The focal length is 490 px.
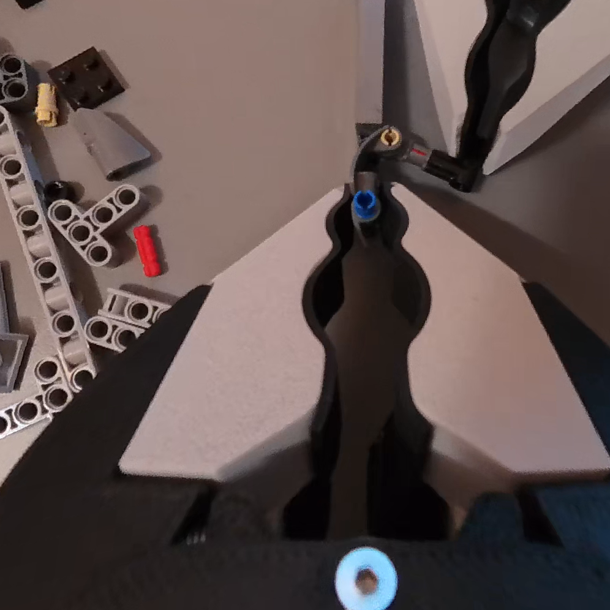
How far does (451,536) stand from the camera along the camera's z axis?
5.84 inches

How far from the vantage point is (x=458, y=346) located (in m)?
0.080

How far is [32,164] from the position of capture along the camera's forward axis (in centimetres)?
15.5

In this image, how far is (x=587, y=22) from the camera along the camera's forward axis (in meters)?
0.096

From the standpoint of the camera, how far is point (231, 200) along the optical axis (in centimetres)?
15.5

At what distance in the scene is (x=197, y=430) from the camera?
0.242 feet

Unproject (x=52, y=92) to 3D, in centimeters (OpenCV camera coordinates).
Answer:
(-7.5, -6.6, 15.5)

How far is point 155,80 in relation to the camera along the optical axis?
15.7 centimetres

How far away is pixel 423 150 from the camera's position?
14.2cm

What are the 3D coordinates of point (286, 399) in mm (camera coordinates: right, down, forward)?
(-2, 13, 76)

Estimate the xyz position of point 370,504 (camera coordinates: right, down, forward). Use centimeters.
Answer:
(2.1, 5.6, 15.0)

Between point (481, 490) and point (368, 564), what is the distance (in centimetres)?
2.0

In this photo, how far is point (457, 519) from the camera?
0.086m
